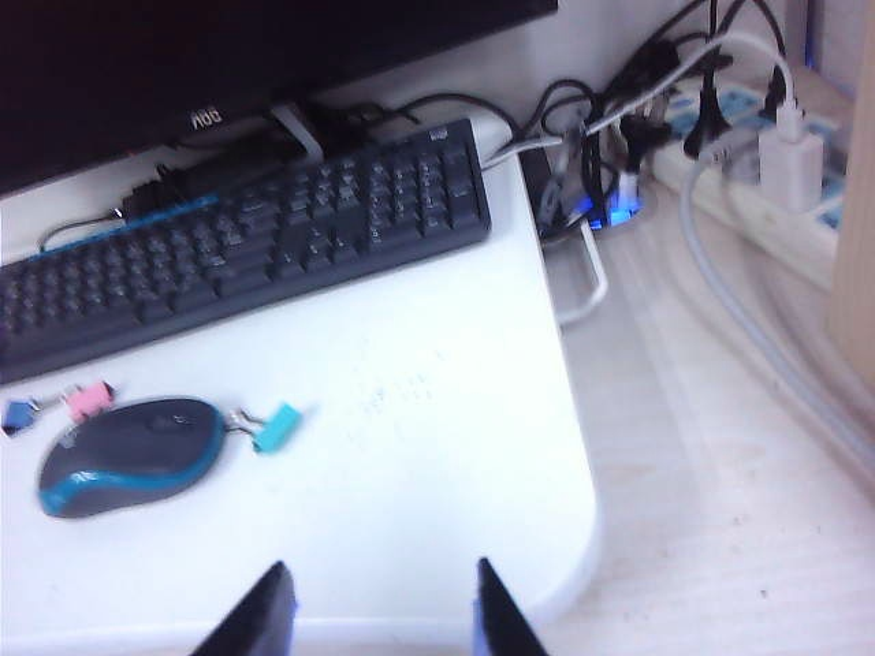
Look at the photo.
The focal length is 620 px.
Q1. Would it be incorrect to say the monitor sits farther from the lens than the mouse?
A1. No

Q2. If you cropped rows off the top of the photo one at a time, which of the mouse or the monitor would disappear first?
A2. The monitor

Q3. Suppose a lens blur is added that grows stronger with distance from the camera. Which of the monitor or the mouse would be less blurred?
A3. The mouse

